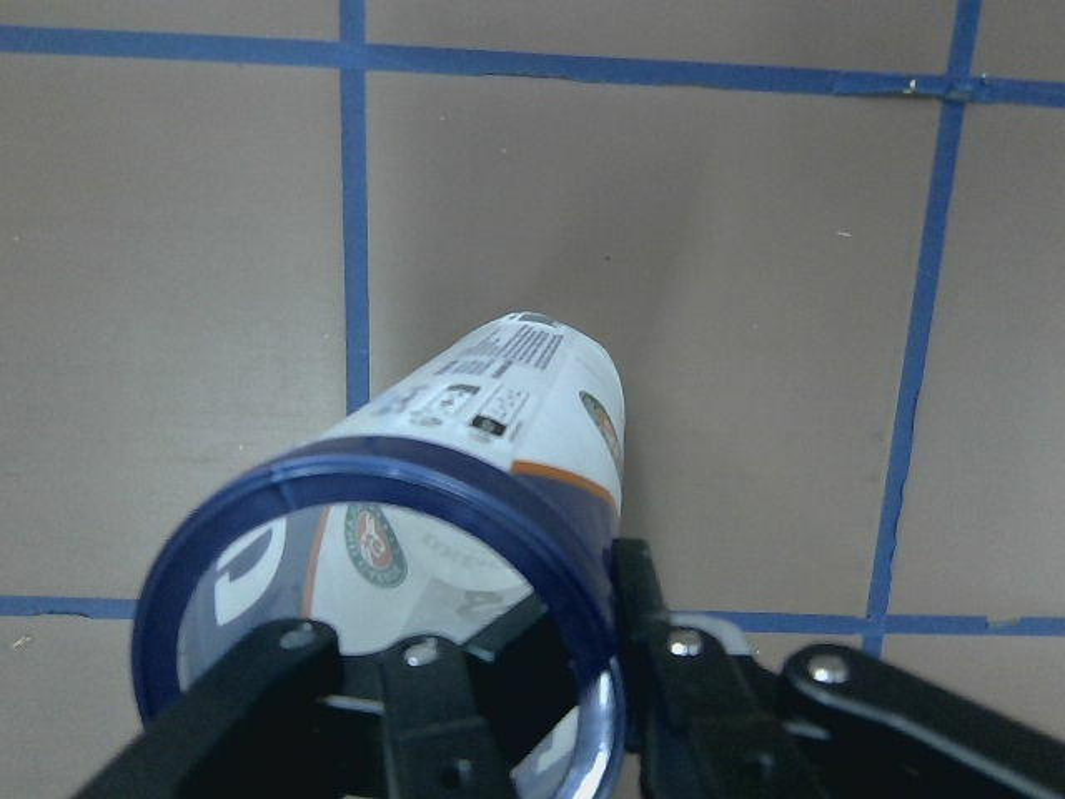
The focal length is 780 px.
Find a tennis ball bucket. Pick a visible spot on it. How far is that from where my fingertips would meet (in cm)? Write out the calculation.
Where the fingertips would meet: pixel (602, 585), depth ≈ 15.9 cm
Tennis ball bucket: pixel (460, 498), depth ≈ 12.6 cm
Ahead = object depth − fingertip depth = 12.6 − 15.9 = -3.3 cm
Right of the fingertips ≈ -2.5 cm
Down from the fingertips ≈ -2.2 cm
Straight-line distance = √(ahead² + right² + down²) = √((-3.3)² + (-2.5)² + (-2.2)²) = 4.7 cm
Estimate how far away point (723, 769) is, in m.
0.081
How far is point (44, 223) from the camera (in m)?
0.312
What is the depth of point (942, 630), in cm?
36.8
